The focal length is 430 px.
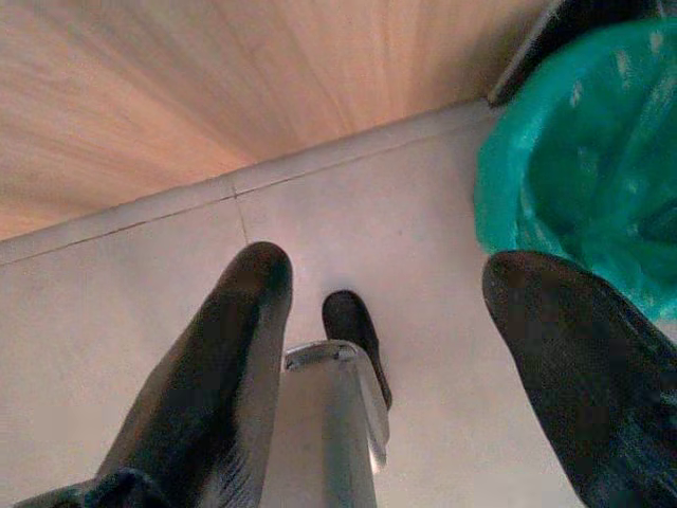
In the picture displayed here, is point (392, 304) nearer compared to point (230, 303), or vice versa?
point (230, 303)

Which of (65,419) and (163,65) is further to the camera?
(65,419)

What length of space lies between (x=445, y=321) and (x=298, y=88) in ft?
1.310

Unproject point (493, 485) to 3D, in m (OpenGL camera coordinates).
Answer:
(0.234, -0.371, -0.639)

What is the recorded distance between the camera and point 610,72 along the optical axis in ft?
1.238

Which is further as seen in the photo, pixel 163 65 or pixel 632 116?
pixel 632 116

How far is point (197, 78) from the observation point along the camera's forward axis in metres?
0.356

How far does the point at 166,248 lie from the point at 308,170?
26.1 centimetres

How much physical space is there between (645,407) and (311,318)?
0.619m

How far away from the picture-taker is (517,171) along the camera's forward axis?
0.379 meters

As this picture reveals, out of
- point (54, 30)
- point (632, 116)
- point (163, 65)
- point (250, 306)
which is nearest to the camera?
point (250, 306)

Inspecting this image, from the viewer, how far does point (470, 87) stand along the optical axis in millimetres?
558

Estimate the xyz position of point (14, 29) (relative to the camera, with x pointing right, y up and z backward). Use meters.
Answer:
(-0.187, 0.122, -0.245)

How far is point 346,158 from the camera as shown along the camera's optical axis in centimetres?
64.9

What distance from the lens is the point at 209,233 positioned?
2.212 feet

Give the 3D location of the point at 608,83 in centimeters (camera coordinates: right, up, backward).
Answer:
(24.6, 14.5, -38.8)

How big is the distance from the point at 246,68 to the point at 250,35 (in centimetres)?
4.7

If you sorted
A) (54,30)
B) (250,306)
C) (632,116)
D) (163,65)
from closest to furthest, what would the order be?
(250,306), (54,30), (163,65), (632,116)

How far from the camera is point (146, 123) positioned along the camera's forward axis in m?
0.411

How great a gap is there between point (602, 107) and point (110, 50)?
43.3 centimetres

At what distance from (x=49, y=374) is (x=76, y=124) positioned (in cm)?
53.5

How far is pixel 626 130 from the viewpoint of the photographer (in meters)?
0.432

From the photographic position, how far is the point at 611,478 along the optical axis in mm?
63
